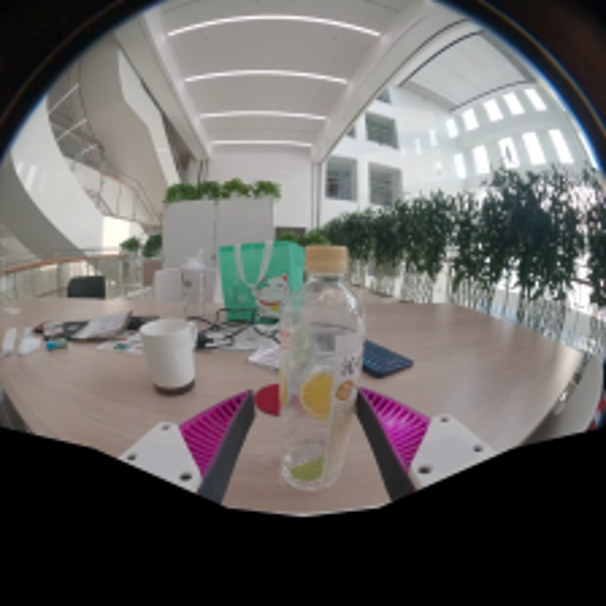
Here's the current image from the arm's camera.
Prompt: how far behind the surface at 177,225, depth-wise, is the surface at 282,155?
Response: 3.61m

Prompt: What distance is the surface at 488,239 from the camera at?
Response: 1.72m

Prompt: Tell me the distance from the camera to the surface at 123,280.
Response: 2.99m

